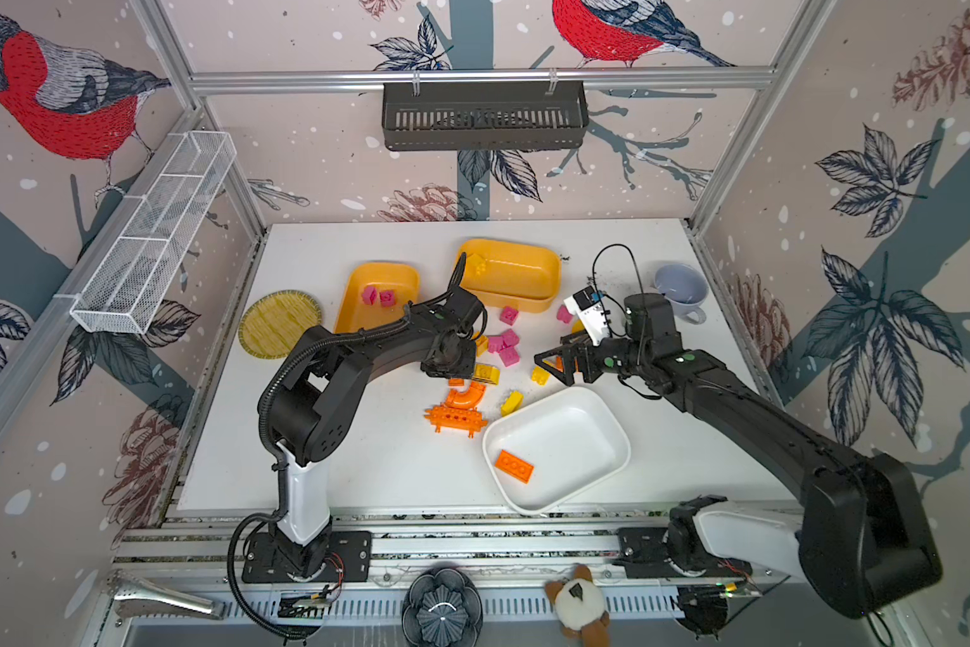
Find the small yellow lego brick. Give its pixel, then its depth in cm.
(512, 403), 89.2 cm
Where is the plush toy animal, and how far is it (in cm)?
(578, 601), 67.6 cm
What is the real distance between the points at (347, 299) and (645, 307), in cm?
63.3
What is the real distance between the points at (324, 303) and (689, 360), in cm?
77.8
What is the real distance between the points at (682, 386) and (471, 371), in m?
0.371
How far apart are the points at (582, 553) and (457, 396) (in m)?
0.336
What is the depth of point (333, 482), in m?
0.830
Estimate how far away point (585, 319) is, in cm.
76.3
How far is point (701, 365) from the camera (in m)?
0.617
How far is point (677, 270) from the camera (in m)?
1.051
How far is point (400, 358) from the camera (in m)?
0.629
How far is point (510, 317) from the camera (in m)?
1.037
